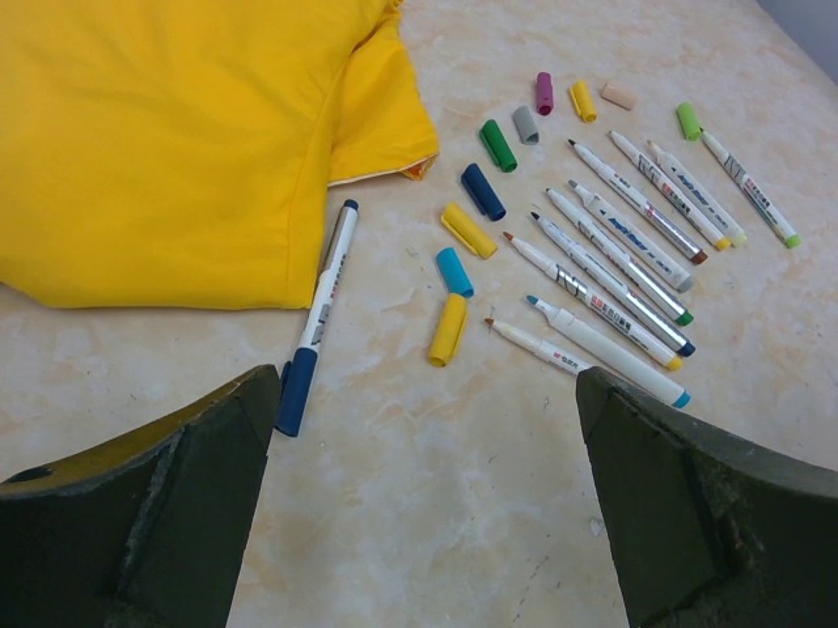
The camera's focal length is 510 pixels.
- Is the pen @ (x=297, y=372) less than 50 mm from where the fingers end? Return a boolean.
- false
